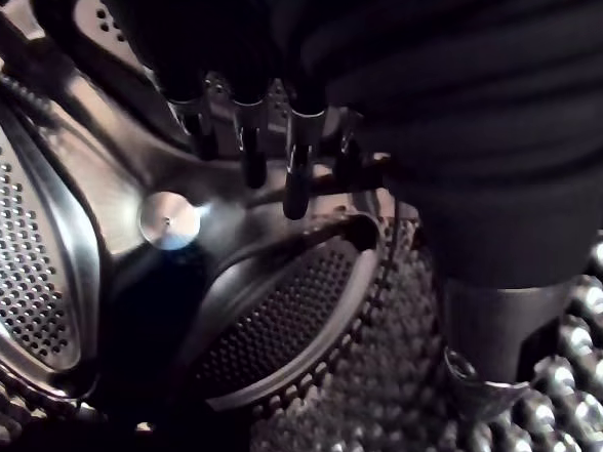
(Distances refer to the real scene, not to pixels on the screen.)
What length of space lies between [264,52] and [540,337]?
10.4cm

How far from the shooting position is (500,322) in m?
0.076

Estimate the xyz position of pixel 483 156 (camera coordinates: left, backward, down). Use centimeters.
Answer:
(-3.2, -5.4, -1.2)

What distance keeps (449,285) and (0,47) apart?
1.348 feet

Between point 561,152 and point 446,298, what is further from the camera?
point 446,298

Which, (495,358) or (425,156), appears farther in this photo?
(495,358)

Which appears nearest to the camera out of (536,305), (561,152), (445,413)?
(561,152)

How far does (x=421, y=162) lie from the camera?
0.064 meters

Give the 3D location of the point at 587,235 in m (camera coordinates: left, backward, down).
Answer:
(-0.060, -0.064, 0.002)

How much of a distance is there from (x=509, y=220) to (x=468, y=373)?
0.056 metres

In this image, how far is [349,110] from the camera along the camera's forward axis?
0.256ft

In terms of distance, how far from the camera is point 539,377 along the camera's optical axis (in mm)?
110

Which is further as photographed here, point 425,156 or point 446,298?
point 446,298

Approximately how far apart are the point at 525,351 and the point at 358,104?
84mm

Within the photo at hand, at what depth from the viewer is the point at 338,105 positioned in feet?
0.244

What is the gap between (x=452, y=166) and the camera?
2.34 inches

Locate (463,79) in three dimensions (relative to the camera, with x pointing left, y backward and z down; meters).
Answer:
(-0.026, -0.050, -0.023)

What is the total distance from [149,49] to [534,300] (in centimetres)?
11.5

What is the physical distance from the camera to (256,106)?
0.393 feet

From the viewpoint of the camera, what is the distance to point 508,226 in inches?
2.40

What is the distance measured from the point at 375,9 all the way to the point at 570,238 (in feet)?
0.209

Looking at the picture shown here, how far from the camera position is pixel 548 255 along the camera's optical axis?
0.217 ft

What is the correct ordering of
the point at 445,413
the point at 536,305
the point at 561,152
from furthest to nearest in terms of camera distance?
the point at 445,413 > the point at 536,305 > the point at 561,152
